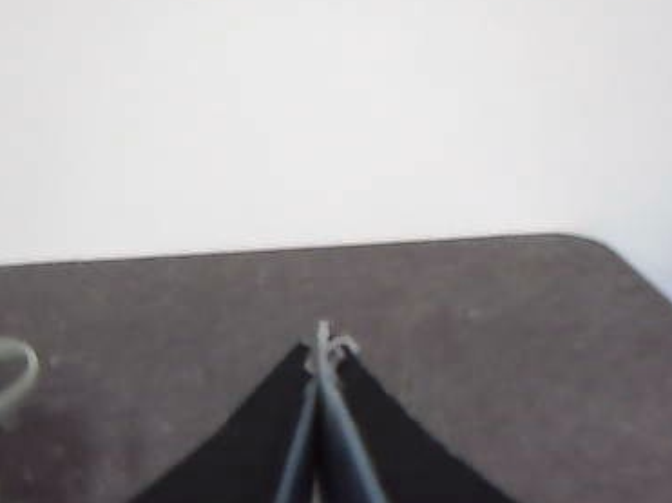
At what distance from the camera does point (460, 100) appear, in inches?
31.7 inches

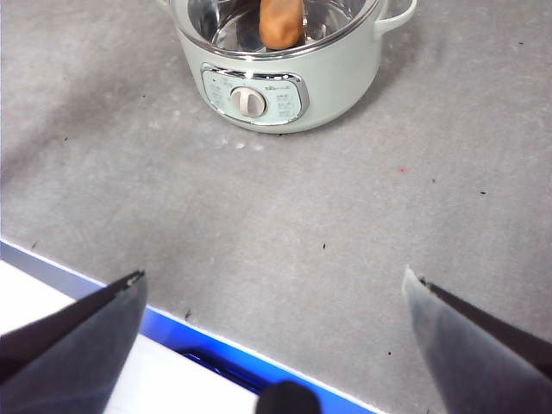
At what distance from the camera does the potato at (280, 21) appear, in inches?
17.9 inches

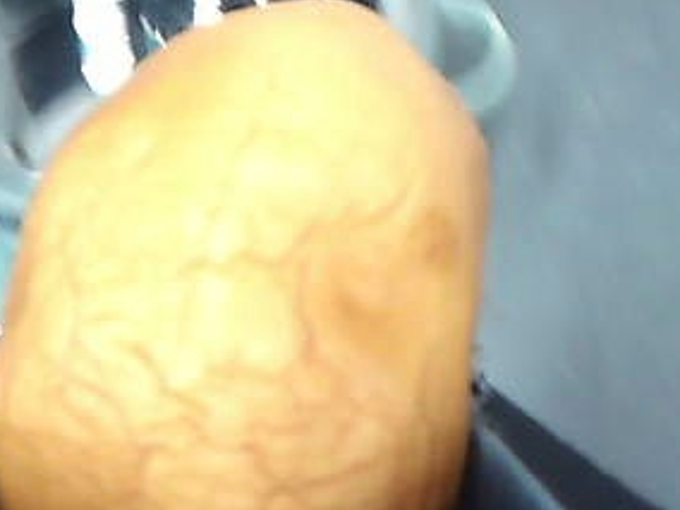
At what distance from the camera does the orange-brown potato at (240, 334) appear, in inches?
3.5 inches

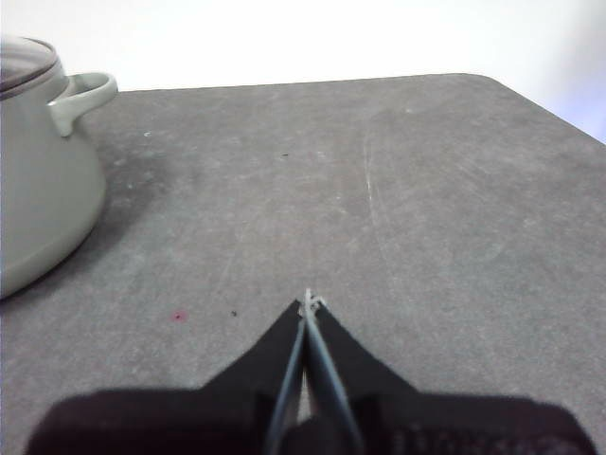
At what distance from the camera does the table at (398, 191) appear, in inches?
16.6 inches

